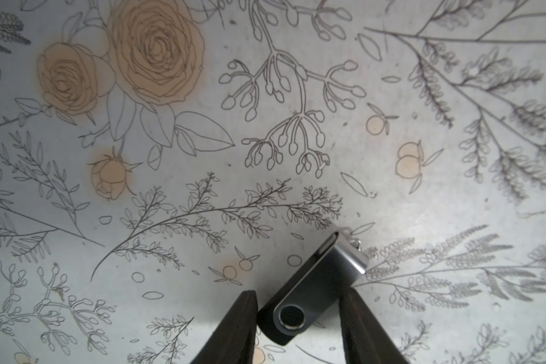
**Question:** In the wrist view, how should the gripper be shifted to sit in line with the black swivel usb flash drive at (315, 282)? Not visible? Then just say N/A.
**Answer:** Right by 0.8 cm / up by 1.5 cm

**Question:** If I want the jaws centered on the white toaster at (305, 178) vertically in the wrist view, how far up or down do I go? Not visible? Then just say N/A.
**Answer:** N/A

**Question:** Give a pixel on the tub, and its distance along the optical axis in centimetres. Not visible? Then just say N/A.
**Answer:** N/A

